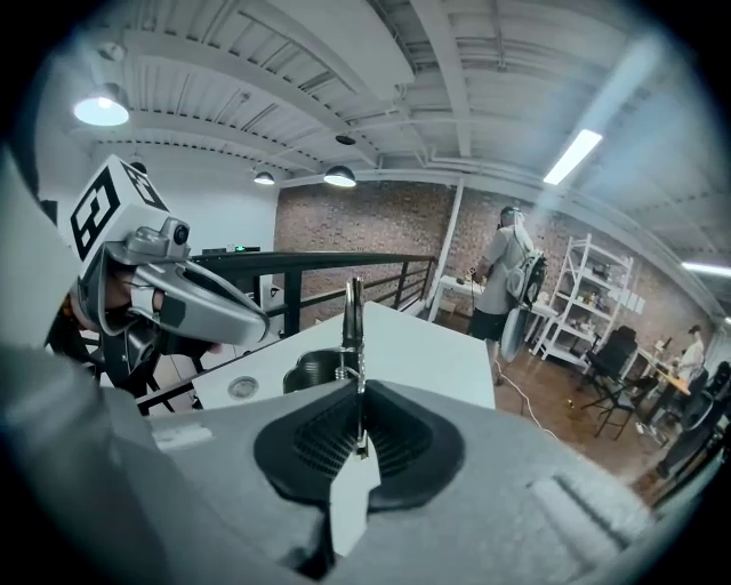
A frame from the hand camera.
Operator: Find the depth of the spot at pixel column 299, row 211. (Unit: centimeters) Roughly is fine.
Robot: 494 centimeters
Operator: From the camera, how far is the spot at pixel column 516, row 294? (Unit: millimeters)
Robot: 1040 millimeters
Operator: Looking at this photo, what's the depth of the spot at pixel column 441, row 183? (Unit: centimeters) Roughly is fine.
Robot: 277 centimeters
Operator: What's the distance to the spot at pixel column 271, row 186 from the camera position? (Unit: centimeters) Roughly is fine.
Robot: 501 centimeters
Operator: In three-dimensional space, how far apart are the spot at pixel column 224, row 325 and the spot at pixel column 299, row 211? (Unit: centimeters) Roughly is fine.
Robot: 587 centimeters
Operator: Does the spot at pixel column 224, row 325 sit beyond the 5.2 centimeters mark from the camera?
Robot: Yes
